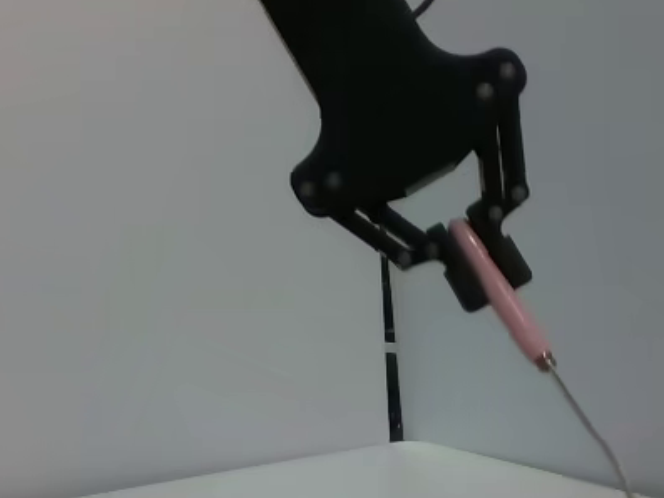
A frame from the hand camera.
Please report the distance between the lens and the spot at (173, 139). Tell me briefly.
Depth: 915 millimetres.
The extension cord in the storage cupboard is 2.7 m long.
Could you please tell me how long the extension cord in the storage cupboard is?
It is 2.7 m long.
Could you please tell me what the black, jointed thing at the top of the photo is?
It is a robotic gripper with two jaws.
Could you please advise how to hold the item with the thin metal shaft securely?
Grip its thicker end firmly.
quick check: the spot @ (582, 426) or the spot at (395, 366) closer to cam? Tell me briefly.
The spot @ (582, 426) is closer to the camera.
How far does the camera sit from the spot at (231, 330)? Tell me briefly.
932 millimetres, roughly.
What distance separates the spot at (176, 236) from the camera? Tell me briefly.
The spot at (176, 236) sits about 911 millimetres away.
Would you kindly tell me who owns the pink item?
Sorry, the photo can't tell.
